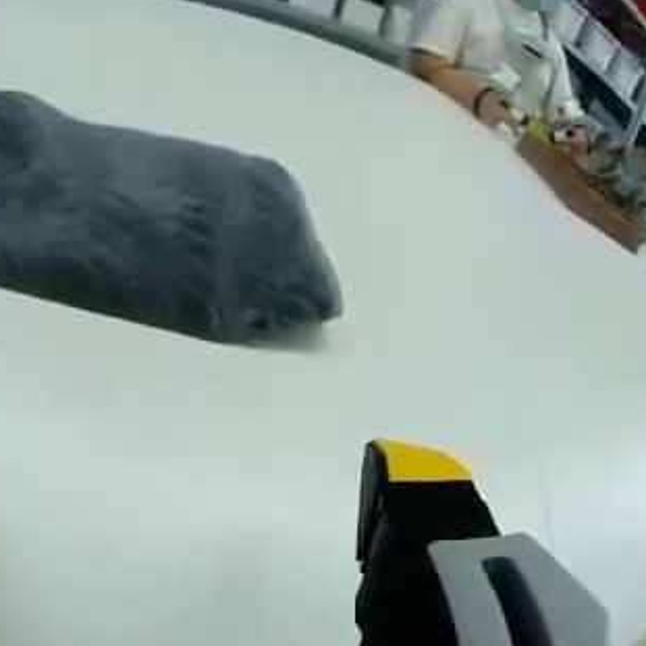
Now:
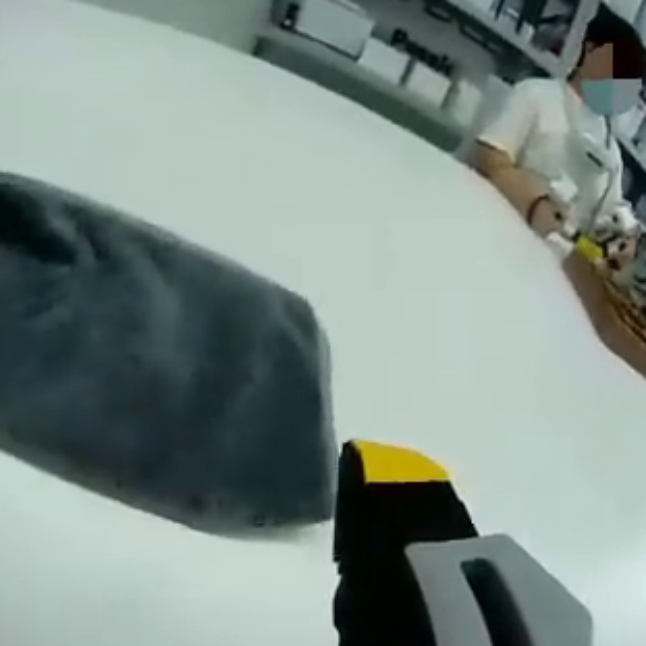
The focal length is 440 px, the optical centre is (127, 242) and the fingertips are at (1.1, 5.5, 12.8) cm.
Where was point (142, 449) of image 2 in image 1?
[137, 277]
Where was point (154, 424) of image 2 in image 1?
[146, 256]
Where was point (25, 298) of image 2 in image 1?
[2, 167]
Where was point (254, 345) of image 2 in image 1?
[227, 189]
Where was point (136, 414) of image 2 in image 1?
[126, 247]
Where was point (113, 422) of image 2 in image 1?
[104, 252]
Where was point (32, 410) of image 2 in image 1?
[24, 249]
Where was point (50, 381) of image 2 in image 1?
[39, 227]
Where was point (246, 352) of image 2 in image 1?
[220, 193]
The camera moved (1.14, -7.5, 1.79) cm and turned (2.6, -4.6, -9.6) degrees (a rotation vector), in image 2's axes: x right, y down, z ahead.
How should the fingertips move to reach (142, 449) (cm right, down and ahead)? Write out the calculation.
In image 1: (137, 277)
Lens distortion: too large to triangulate
Depth by eye ≈ 19.2 cm
Right of the camera ≈ 0.7 cm
Down from the camera ≈ 9.8 cm
From the fingertips = (right, down, depth) − fingertips = (0.7, 9.8, 19.2) − (1.1, 5.5, 12.8) = (-0.4, 4.3, 6.4) cm
Is that point where the fingertips would close? no
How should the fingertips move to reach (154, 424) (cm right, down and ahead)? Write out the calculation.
In image 1: (146, 256)
Lens distortion: too large to triangulate
Depth by eye ≈ 20.3 cm
Right of the camera ≈ 1.3 cm
Down from the camera ≈ 9.0 cm
From the fingertips = (right, down, depth) − fingertips = (1.3, 9.0, 20.3) − (1.1, 5.5, 12.8) = (0.2, 3.5, 7.5) cm
Is that point where the fingertips would close? no
